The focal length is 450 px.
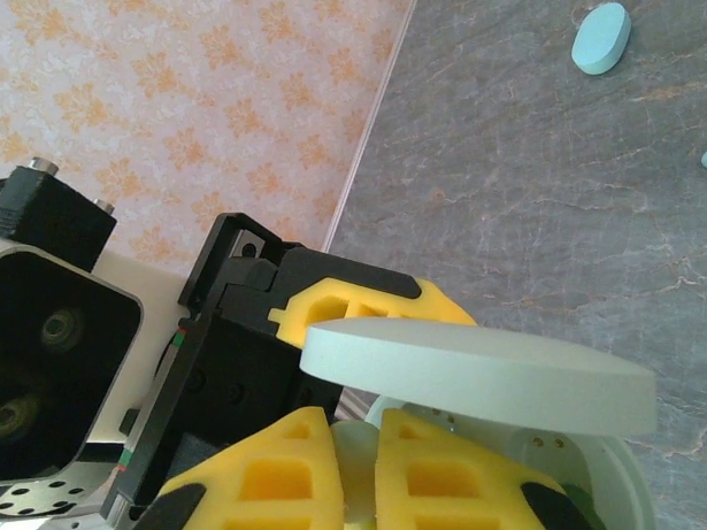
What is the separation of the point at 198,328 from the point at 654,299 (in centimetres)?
35.2

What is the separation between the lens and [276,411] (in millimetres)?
145

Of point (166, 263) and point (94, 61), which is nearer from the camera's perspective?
point (94, 61)

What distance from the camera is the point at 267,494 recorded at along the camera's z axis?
7.3 cm

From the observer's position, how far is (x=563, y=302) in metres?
0.396

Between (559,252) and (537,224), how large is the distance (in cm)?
3.8

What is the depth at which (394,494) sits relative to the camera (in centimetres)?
6.1

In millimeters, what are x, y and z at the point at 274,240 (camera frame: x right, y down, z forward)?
(-27, -8, 156)

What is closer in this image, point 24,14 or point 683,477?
point 683,477

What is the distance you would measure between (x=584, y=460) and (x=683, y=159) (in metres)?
0.371

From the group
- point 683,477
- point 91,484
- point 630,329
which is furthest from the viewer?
point 630,329

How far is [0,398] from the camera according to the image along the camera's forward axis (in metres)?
0.081

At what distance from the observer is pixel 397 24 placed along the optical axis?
75.3 centimetres

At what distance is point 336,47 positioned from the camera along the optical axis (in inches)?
27.57

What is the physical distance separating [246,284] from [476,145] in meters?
0.444

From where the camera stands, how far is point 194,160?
2.038 ft

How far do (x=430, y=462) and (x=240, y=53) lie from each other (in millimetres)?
660

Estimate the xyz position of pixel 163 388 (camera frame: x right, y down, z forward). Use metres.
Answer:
(-0.053, 0.034, 0.125)

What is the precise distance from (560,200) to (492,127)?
0.130 meters

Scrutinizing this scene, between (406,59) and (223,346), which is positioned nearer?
(223,346)

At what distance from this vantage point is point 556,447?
81mm

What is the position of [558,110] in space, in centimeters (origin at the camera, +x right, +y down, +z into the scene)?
(20.5, -15.4, 44.3)

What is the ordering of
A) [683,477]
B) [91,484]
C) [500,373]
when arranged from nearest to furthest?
[500,373], [91,484], [683,477]
